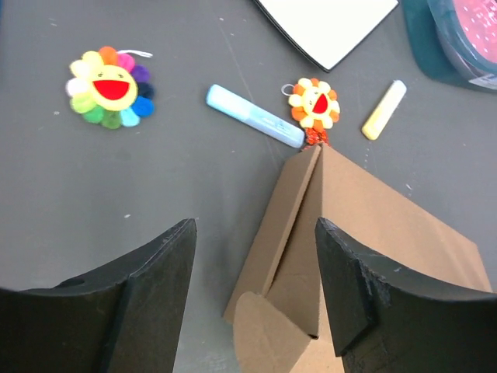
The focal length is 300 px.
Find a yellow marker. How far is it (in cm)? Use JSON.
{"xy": [378, 120], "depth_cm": 40.6}
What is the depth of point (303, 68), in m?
0.384
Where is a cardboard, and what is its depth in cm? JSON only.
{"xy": [359, 209], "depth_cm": 27.2}
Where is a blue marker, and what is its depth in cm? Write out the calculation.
Position in the image: (220, 99)
Endpoints: (207, 92), (303, 140)
Apparent span = sqrt((303 - 207)^2 + (140 - 92)^2) = 107 px
Physical span ≈ 11.8 cm
Distance from the camera = focal length * physical span / apparent span = 300 * 11.8 / 107 = 33.1 cm
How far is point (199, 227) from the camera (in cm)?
29.2
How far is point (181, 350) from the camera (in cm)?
26.5
